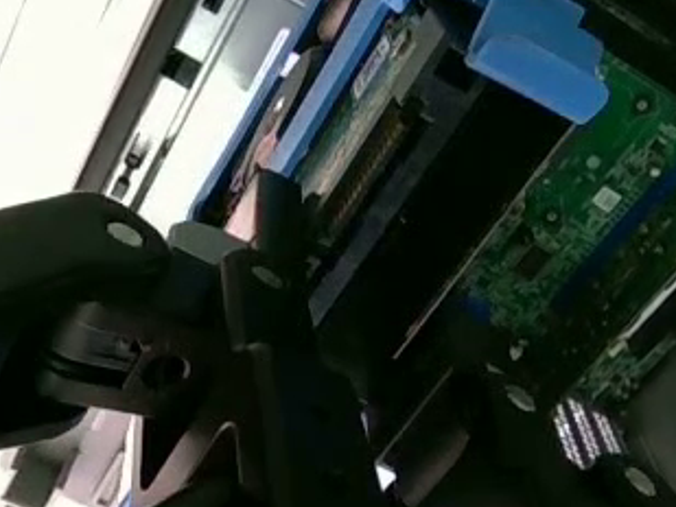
Which is closer: point column 197, row 112, point column 38, row 401? Answer: Point column 38, row 401
What is the distance between point column 38, row 401 and point column 666, row 68, measured point to point? Round it. Say it as you would aloud. Answer: Forty-two centimetres
Quick one: depth of point column 53, row 12? Round it. Say it as you would aloud. Answer: Forty-six centimetres
checking depth order, point column 410, row 237 or point column 346, row 479 nearer the camera? Answer: Point column 346, row 479
How far does the camera sit from point column 666, row 68? Round it. Say it as you would aloud. Answer: Forty-six centimetres
I'd like the distance from the camera to point column 281, row 451. Round it. Say it as you would aloud. Answer: Eight centimetres
